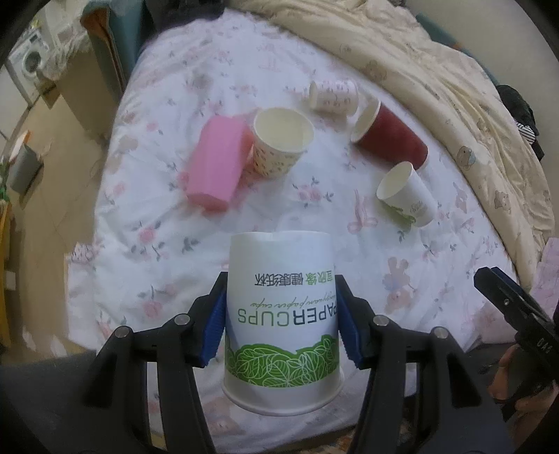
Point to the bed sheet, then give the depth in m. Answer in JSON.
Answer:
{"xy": [168, 251], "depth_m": 0.210}

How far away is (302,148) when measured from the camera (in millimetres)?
217

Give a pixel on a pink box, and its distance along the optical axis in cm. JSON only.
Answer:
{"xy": [217, 164], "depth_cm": 20.6}

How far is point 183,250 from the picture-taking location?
215 millimetres

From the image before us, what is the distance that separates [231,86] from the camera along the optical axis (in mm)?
313

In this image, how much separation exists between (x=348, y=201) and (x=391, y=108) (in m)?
0.27

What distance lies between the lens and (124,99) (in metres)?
0.26

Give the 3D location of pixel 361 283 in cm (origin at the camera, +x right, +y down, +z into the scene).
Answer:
(10.0, 7.3, 24.7)

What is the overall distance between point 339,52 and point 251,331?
588mm

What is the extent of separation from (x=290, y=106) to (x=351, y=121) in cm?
11.6

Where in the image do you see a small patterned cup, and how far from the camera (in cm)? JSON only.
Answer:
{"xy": [280, 143], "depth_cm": 21.4}

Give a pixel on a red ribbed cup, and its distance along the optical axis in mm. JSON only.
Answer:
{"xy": [388, 138], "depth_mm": 276}

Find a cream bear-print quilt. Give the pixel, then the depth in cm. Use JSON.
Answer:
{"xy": [437, 87], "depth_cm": 37.4}

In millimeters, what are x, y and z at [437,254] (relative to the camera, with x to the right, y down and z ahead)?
(258, 51, 284)

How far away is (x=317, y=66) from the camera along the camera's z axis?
388 millimetres

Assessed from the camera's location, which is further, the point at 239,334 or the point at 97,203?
the point at 97,203

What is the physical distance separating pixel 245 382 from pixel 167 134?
0.30 metres

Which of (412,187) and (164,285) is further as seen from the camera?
(412,187)

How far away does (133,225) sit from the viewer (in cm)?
20.4

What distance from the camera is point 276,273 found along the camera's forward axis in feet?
0.28

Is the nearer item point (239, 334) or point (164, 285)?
point (239, 334)

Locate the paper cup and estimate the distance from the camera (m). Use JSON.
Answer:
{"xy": [281, 314], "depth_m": 0.082}

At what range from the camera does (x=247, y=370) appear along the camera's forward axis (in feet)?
0.25
